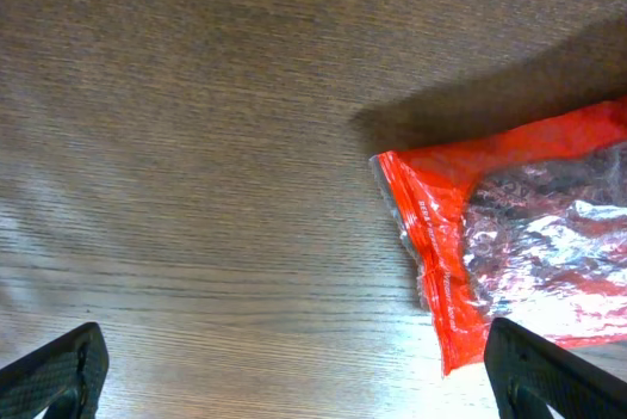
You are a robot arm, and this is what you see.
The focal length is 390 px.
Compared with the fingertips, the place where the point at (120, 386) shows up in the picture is lower.
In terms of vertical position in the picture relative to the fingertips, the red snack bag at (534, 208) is further up.
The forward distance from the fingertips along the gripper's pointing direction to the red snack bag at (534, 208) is 4.3 cm.
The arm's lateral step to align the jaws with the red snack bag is 7.8 cm to the right.
